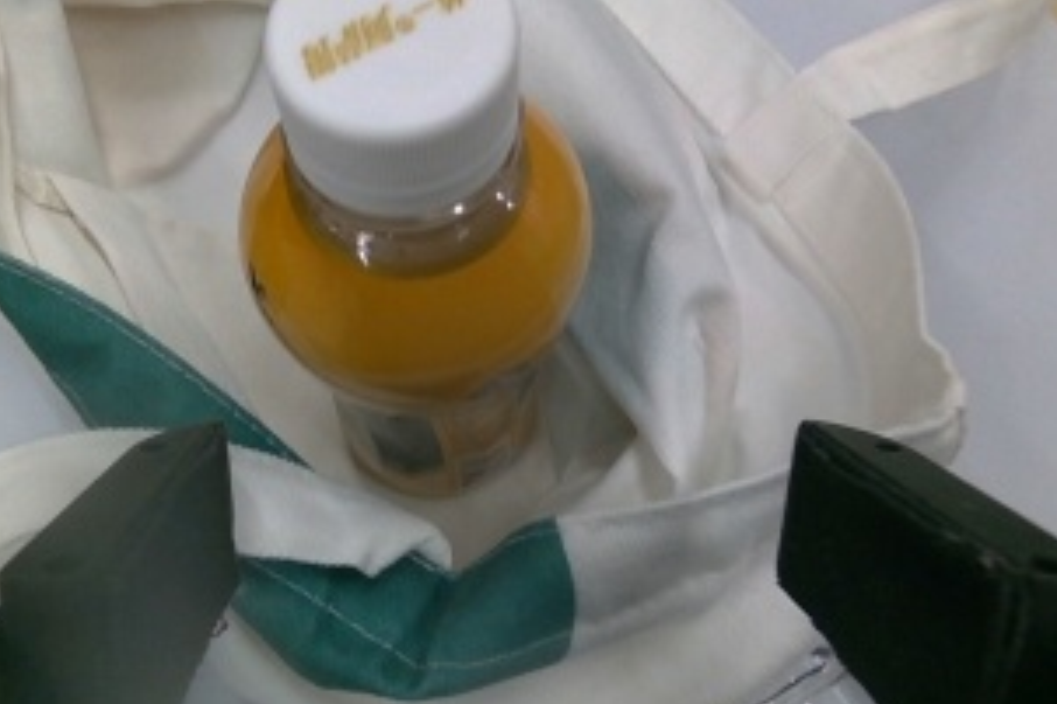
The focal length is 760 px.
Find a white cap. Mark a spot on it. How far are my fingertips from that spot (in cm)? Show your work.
Where the fingertips would meet: pixel (500, 460), depth ≈ 11.2 cm
White cap: pixel (393, 71), depth ≈ 8.3 cm
Ahead = object depth − fingertip depth = 8.3 − 11.2 = -2.9 cm
Right of the fingertips ≈ -1.4 cm
Down from the fingertips ≈ -4.4 cm
Distance = √(ahead² + right² + down²) = √((-2.9)² + (-1.4)² + (-4.4)²) = 5.5 cm
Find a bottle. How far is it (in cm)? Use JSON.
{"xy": [418, 208], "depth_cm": 9.5}
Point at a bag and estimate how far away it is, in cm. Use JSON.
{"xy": [498, 632], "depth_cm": 13.7}
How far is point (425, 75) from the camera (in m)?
0.083
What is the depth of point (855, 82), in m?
0.205
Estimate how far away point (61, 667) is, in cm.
6.6
